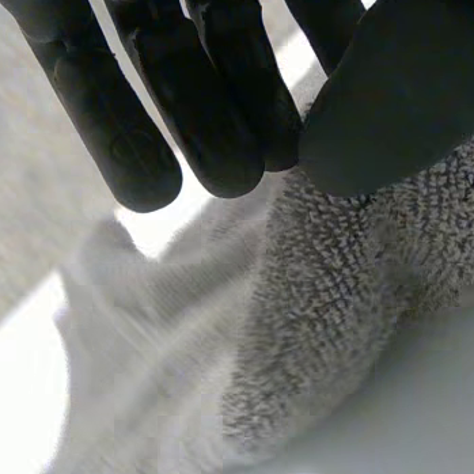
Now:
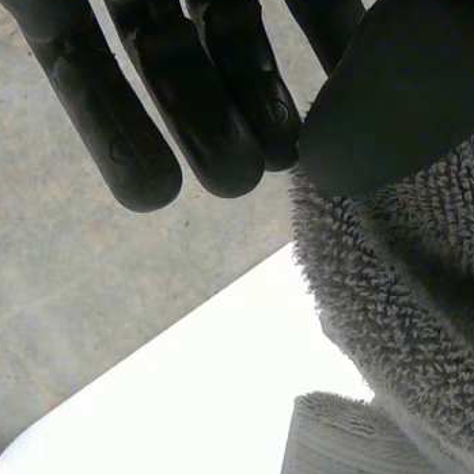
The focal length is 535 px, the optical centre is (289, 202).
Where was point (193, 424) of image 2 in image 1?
[49, 372]
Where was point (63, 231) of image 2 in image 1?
out of view
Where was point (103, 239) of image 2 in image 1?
out of view
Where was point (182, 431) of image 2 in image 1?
[39, 382]
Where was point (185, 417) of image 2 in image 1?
[42, 368]
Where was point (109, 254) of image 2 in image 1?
out of view
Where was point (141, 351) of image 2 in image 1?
[10, 318]
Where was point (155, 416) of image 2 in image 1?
[16, 376]
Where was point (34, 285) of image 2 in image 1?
out of view
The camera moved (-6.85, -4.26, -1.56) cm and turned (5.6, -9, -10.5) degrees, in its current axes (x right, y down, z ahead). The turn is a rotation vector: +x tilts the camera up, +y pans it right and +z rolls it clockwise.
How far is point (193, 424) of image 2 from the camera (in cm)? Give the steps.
In image 1: (49, 372)
Lens distortion: small
Corrected for the turn = (49, 372) rotated by (-5.6, 9, 10.5) degrees = (108, 381)
Parallax in x = 108 − 193 = -85 px
Pixels from centre = 108 − 289 = -181 px
Depth = (focal length × move right − pixels from centre × move ahead) ÷ parallax = (535 × (-6.85) − (-181) × (-1.56)) ÷ (-85) = (-3664.75 − 282.36) ÷ (-85) = -3947.11 ÷ (-85) = 46.4 cm
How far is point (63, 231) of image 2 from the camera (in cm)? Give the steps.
In image 1: out of view, so can't triangulate
Estimated depth ≈ 66.0 cm
